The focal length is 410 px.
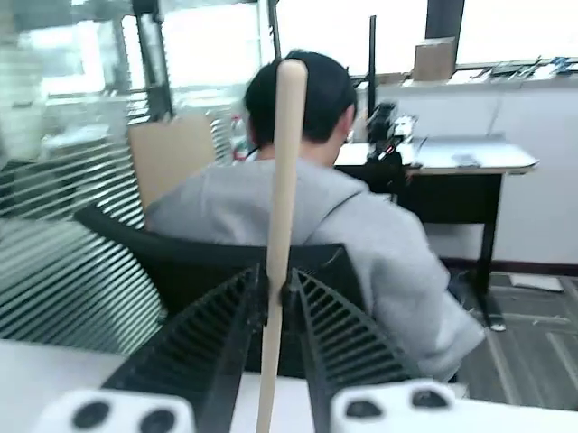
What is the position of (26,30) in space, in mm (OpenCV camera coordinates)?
(-581, -402, 871)

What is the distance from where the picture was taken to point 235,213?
550 millimetres

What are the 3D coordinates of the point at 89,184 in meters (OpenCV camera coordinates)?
(-0.508, -0.079, 1.003)

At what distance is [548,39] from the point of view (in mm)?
1831

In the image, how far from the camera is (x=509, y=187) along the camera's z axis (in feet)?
6.35

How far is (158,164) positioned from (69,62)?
0.33 metres

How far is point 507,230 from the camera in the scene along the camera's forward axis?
2.02 metres

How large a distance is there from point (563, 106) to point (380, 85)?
790 millimetres

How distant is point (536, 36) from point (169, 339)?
2.23m

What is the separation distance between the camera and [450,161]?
1496mm

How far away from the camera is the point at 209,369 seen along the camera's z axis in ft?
0.29

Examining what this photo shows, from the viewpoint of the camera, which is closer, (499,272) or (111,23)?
(111,23)

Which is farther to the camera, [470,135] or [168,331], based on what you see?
[470,135]

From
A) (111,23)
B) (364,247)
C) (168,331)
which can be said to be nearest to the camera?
(168,331)

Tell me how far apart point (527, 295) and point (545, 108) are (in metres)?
0.84

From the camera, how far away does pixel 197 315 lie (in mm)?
104

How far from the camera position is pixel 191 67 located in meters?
1.52

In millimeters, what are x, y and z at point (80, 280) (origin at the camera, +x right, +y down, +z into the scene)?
(-515, 153, 976)

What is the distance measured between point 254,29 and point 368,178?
3.311ft

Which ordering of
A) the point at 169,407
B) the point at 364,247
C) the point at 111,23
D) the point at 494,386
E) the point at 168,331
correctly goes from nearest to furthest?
1. the point at 169,407
2. the point at 168,331
3. the point at 364,247
4. the point at 111,23
5. the point at 494,386

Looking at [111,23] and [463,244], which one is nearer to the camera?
[111,23]

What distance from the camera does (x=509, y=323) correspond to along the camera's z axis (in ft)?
5.52

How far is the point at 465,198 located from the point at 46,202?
147.5cm
